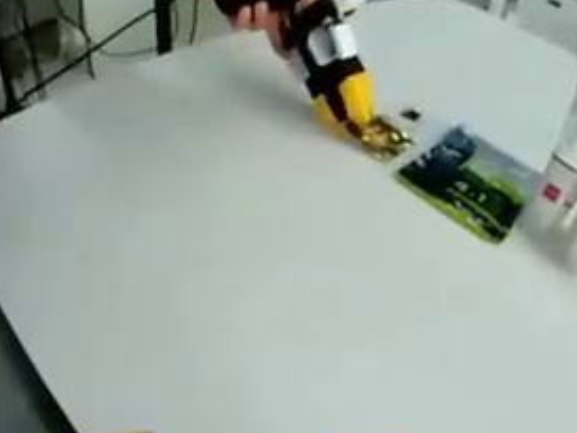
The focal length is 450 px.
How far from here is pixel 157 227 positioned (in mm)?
326

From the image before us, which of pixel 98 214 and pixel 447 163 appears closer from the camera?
pixel 98 214

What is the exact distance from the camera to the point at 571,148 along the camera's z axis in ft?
1.02

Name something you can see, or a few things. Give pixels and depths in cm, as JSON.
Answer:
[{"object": "worktop", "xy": [233, 322], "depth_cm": 27.4}, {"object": "green packet", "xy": [463, 180], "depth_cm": 40.3}]

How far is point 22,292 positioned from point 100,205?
9.8 centimetres

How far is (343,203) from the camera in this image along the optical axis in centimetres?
36.6

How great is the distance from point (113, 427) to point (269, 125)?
0.32 meters

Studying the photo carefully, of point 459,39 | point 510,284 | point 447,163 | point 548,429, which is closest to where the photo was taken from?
point 548,429

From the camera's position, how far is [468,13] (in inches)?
35.78

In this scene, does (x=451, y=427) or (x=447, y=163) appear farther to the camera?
(x=447, y=163)

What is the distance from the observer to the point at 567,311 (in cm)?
30.7

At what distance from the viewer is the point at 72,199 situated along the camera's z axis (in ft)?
1.11

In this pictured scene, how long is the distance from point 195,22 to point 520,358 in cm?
284.0

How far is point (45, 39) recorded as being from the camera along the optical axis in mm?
2085

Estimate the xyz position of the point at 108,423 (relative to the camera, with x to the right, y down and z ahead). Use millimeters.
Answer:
(-97, 115, 214)

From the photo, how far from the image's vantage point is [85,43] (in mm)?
1813

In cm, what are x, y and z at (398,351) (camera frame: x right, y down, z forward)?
(7.1, 8.5, 27.0)

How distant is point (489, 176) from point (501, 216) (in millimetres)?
59
